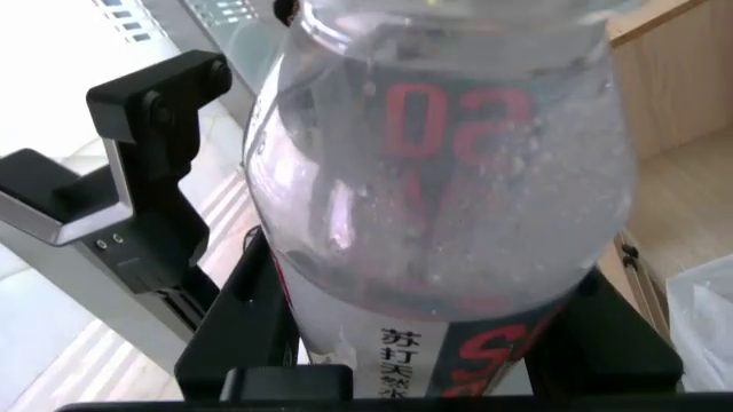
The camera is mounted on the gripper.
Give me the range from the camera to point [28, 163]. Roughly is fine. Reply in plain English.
I'd estimate 0.24 meters.

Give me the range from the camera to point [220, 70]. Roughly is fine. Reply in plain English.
I'd estimate 0.22 meters.

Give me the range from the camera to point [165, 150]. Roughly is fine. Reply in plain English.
I'd estimate 0.20 meters.

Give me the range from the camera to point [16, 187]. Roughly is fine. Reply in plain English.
I'd estimate 0.23 meters.

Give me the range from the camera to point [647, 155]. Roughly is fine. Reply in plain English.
I'd estimate 0.73 meters.

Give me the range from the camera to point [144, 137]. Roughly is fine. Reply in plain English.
I'd estimate 0.17 meters.

